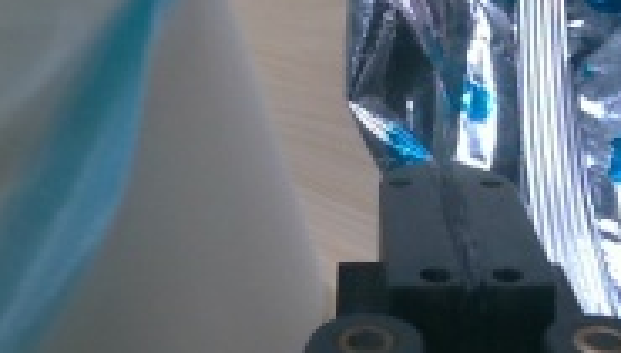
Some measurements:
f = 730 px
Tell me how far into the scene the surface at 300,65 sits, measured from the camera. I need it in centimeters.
49.1 centimeters
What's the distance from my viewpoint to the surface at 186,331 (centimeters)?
24.3 centimeters
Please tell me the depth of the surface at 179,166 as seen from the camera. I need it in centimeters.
22.3 centimeters
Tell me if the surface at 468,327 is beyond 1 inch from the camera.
Yep
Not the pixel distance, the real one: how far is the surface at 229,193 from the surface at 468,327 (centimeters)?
17.7 centimeters
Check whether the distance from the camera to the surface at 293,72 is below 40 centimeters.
Nope
